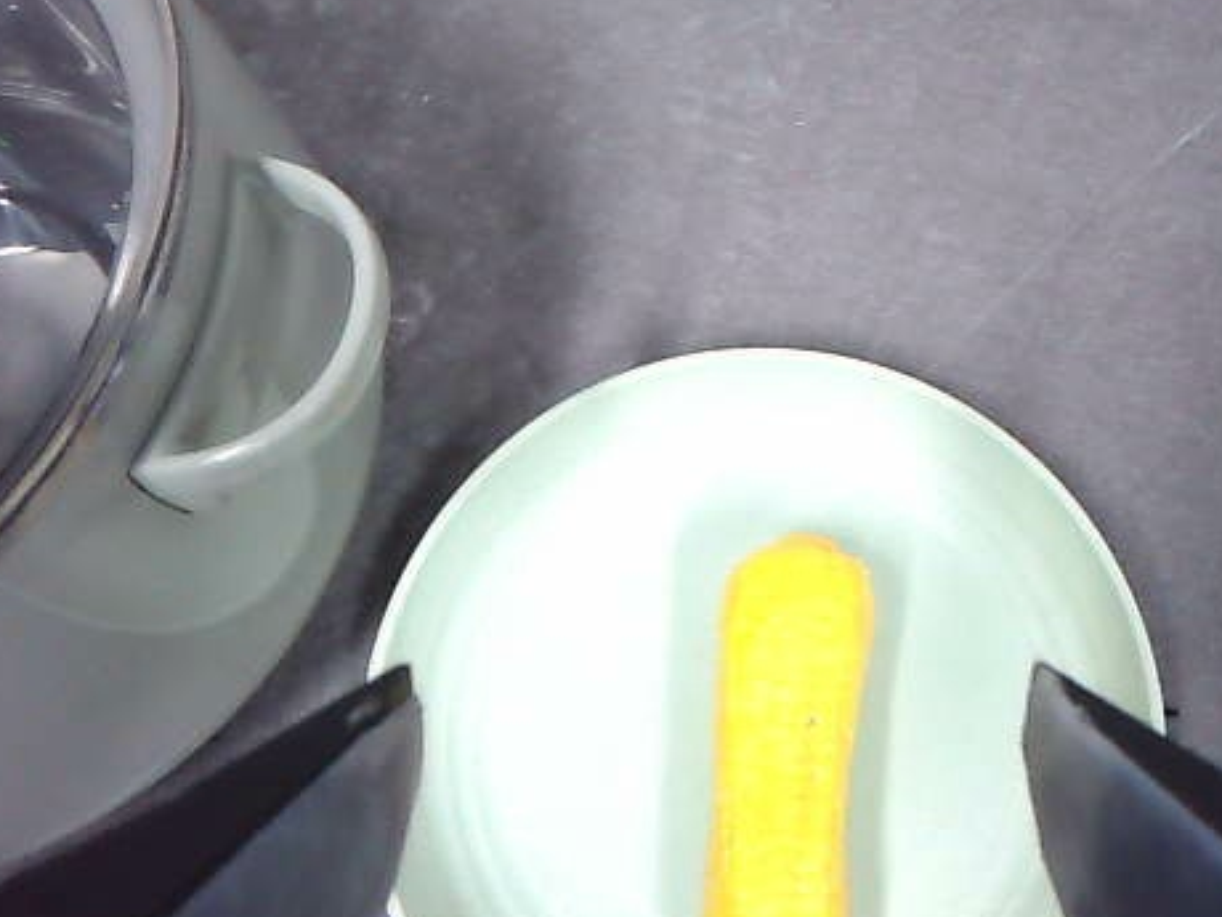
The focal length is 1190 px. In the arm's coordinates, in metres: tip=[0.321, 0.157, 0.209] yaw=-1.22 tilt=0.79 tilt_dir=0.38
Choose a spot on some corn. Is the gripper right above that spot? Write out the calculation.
Corn: pixel (785, 761)
Where the gripper would land: (738, 853)
Gap right in the picture ≈ 0.012 m
Gap up in the picture ≈ 0.020 m
Picture right, in the arm's axes = (cos(yaw), sin(yaw)) = (cos(-1.22), sin(-1.22)) = (0.344, -0.939)
Picture up, in the arm's axes = (-sin(yaw), cos(yaw)) = (0.939, 0.344)
Move = gap right * picture right + gap up * picture up = 0.012 * (0.344, -0.939) + 0.020 * (0.939, 0.344) = (0.023, -0.004) m
New position = tip + move = (0.321, 0.157) + (0.023, -0.004) = (0.344, 0.153) m
Length of the move = sqrt(0.023^2 + (-0.004)^2) = 0.023 m
Lined up (within 0.02 m)? 0.023 >= 0.02, so no
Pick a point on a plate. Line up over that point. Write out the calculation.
Plate: pixel (548, 684)
Where the gripper would land: (738, 853)
Gap right in the picture ≈ -0.052 m
Gap up in the picture ≈ 0.047 m
Picture right, in the arm's axes = (cos(yaw), sin(yaw)) = (cos(-1.22), sin(-1.22)) = (0.344, -0.939)
Picture up, in the arm's axes = (-sin(yaw), cos(yaw)) = (0.939, 0.344)
Move = gap right * picture right + gap up * picture up = -0.052 * (0.344, -0.939) + 0.047 * (0.939, 0.344) = (0.026, 0.065) m
New position = tip + move = (0.321, 0.157) + (0.026, 0.065) = (0.347, 0.222) m
Length of the move = sqrt(0.026^2 + 0.065^2) = 0.070 m
Already lined up (within 0.02 m)? 0.070 >= 0.02, so no
